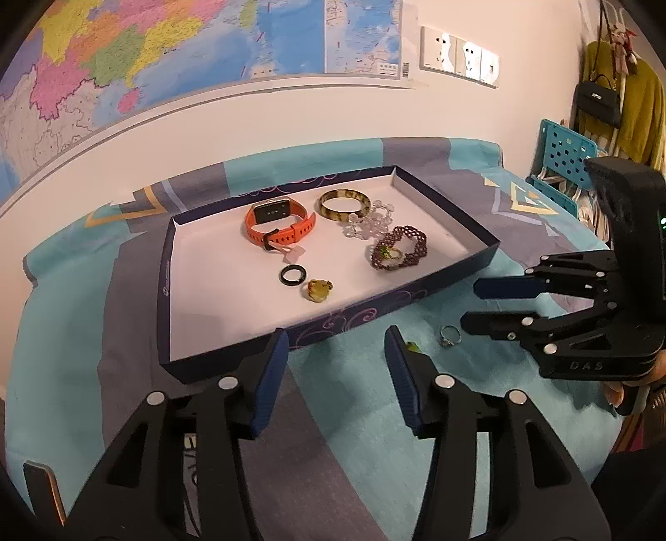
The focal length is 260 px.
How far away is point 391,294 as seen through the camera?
0.561 feet

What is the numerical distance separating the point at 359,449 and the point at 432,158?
486 millimetres

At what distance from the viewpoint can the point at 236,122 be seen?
29.1 cm

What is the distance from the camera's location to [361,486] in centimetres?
10.5

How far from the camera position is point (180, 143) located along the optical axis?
0.271 m

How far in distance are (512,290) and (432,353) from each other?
0.079 metres

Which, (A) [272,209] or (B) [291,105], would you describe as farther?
(B) [291,105]

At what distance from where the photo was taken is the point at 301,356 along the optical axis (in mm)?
168

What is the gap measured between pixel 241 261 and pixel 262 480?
7.31 inches

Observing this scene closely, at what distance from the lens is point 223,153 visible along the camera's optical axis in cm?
31.0

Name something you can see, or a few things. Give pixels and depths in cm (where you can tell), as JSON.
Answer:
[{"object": "shallow navy tray", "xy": [165, 291], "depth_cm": 17.2}, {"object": "orange watch", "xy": [278, 225]}]

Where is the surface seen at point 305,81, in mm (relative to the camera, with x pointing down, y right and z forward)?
(-264, -42, 290)

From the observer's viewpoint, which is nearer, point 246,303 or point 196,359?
point 196,359

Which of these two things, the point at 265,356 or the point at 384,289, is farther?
the point at 384,289

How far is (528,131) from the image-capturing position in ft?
1.754

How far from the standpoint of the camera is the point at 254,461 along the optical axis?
4.46 inches

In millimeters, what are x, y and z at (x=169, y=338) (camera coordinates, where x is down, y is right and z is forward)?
(49, -116, 147)

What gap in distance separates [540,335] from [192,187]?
0.397 m
